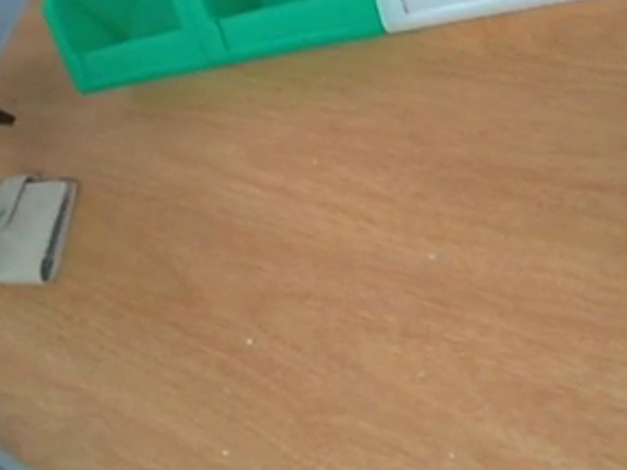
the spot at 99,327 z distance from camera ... 545 mm.
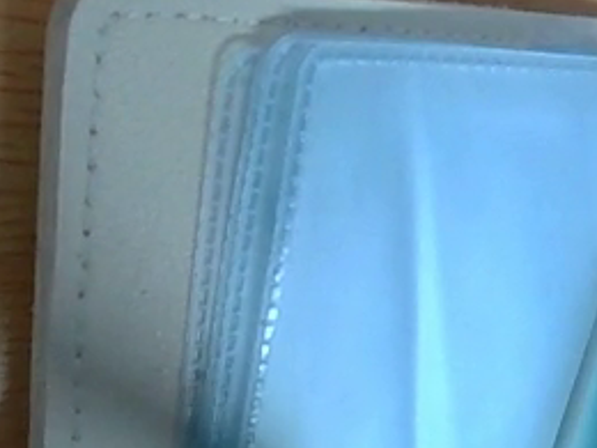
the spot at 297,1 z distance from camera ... 86 mm.
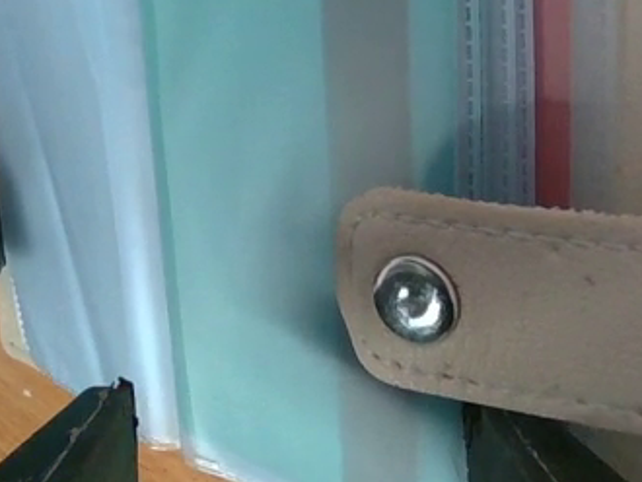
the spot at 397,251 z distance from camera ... 85 mm.
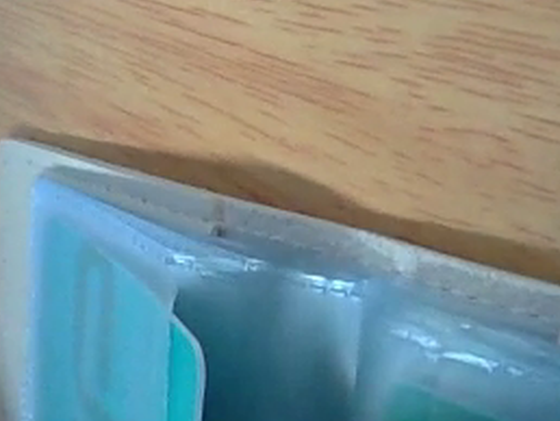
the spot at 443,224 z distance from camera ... 85 mm.
